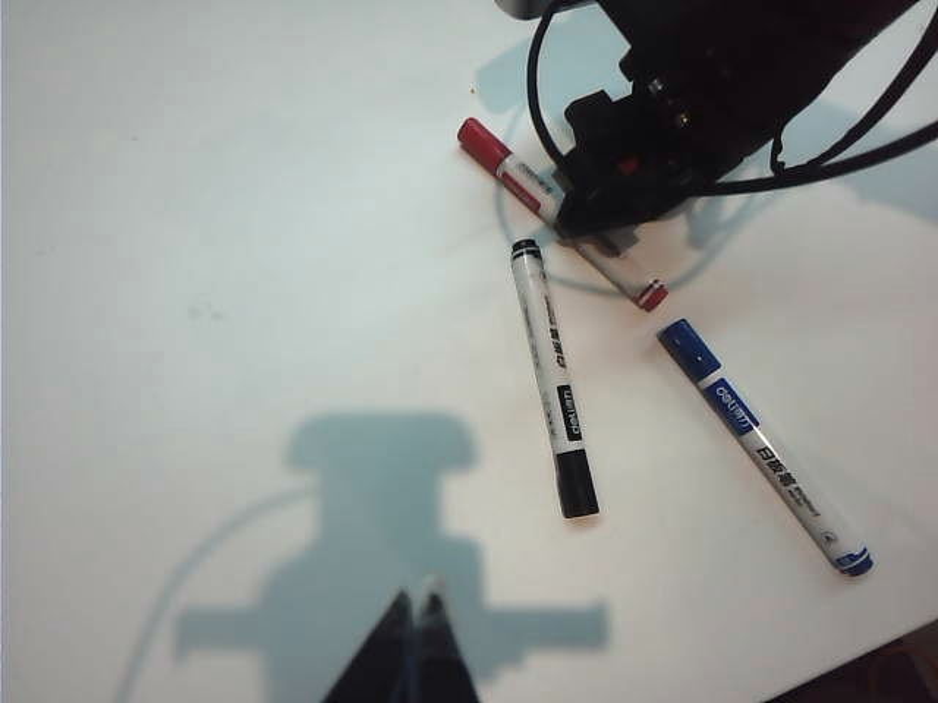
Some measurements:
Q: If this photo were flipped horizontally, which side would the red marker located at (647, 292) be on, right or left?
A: left
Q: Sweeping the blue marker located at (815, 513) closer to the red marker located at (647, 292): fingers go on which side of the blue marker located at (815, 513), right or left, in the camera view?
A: right
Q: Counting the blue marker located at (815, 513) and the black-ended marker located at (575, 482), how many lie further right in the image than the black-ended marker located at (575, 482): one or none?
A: one
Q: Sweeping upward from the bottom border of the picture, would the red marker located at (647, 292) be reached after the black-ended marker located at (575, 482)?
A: yes
